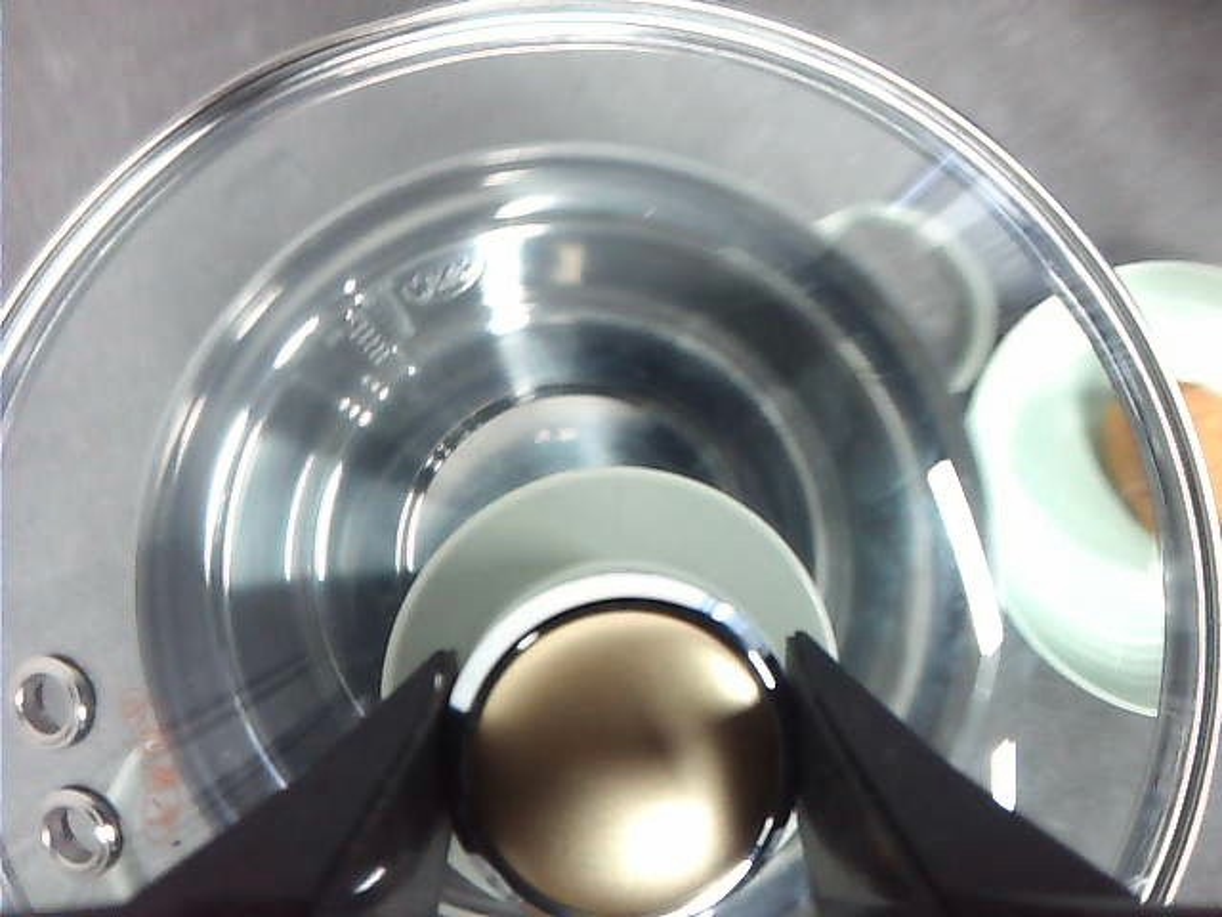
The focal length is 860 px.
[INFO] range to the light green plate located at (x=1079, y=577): 40.2 cm
